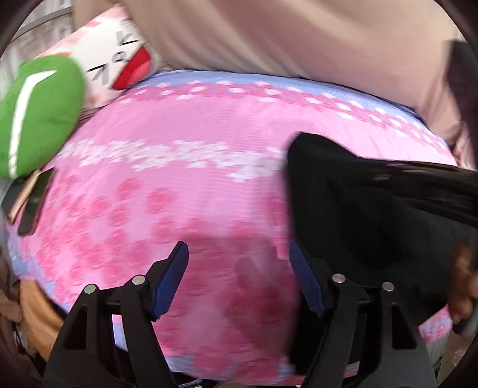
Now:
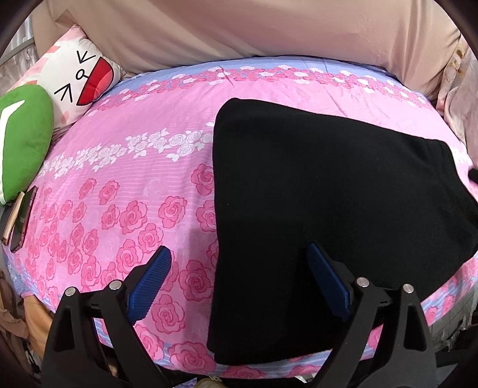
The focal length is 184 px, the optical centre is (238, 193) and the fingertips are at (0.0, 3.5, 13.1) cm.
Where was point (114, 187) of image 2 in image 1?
[166, 197]
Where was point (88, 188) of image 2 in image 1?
[129, 190]
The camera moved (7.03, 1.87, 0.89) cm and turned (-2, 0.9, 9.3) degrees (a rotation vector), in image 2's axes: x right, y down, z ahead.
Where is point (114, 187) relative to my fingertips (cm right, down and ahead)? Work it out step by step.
In image 1: (166, 197)
Lens distortion: too large to triangulate
Estimated depth ≈ 19.7 cm
Right of the camera ≈ -15.7 cm
Down from the camera ≈ -0.8 cm
From the fingertips = (right, down, depth) − fingertips = (-15.7, -0.8, 19.7) − (0.0, 3.5, 13.1) = (-15.7, -4.3, 6.6) cm
Is that point where the fingertips would close? no
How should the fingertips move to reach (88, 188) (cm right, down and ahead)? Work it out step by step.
In image 1: (129, 190)
Lens distortion: too large to triangulate
Estimated depth ≈ 20.1 cm
Right of the camera ≈ -21.6 cm
Down from the camera ≈ -0.7 cm
From the fingertips = (right, down, depth) − fingertips = (-21.6, -0.7, 20.1) − (0.0, 3.5, 13.1) = (-21.6, -4.2, 7.0) cm
Is that point where the fingertips would close? no
